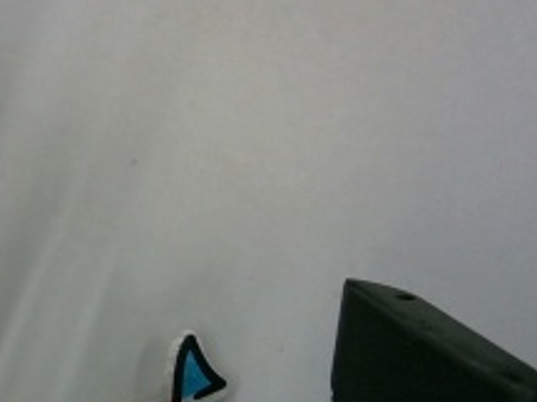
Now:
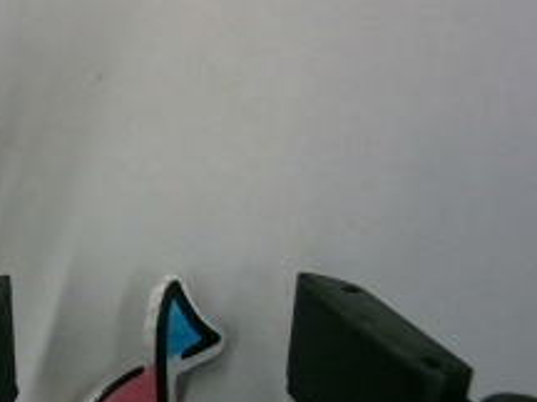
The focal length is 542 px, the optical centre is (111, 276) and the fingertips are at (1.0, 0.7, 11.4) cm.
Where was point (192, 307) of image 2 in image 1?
[205, 357]
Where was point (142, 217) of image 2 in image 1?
[165, 280]
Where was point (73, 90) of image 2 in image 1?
[111, 171]
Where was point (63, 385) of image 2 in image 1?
out of view
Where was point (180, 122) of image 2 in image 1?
[200, 204]
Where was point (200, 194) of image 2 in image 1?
[214, 264]
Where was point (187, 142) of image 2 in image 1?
[206, 220]
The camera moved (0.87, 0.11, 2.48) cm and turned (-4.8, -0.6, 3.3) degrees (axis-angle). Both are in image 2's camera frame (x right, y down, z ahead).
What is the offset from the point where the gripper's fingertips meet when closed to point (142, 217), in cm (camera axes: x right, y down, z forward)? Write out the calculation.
In image 1: (165, 280)
Lens distortion: small
With the camera's turn undone = (165, 280) rotated by (4.8, 0.6, -3.3) degrees = (170, 231)
Disparity in x = 170 - 142 = 28 px
Pixels from centre = 170 - 111 = 59 px
Depth = (focal length × move right - pixels from centre × move ahead) / disparity = (542 × 0.87 - 59 × 2.48) / 28 = (471.54 - 146.32) / 28 = 325.22 / 28 = 11.6 cm
Right of the camera = (x - centre x) × depth / focal length = (142 - 111) × 11.6 / 542 = 0.7 cm
Down from the camera = (y - centre y) × depth / focal length = (217 - 276) × 11.6 / 542 = -1.3 cm
Offset = (right, down, depth) - fingertips = (0.7, -1.3, 11.6) - (1.0, 0.7, 11.4) = (-0.3, -2.0, 0.2) cm
Is that point where the fingertips would close? no
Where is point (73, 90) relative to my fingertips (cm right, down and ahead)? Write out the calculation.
In image 1: (111, 171)
Lens distortion: small
With the camera's turn undone = (111, 171) rotated by (4.8, 0.6, -3.3) degrees = (109, 123)
Disparity in x = 109 - 73 = 36 px
Pixels from centre = 109 - 111 = -2 px
Depth = (focal length × move right - pixels from centre × move ahead) / disparity = (542 × 0.87 - (-2) × 2.48) / 36 = (471.54 - (-4.96)) / 36 = 476.5 / 36 = 13.2 cm
Right of the camera = (x - centre x) × depth / focal length = (73 - 111) × 13.2 / 542 = -0.9 cm
Down from the camera = (y - centre y) × depth / focal length = (90 - 276) × 13.2 / 542 = -4.5 cm
Offset = (right, down, depth) - fingertips = (-0.9, -4.5, 13.2) - (1.0, 0.7, 11.4) = (-1.9, -5.2, 1.8) cm
Is that point where the fingertips would close? no
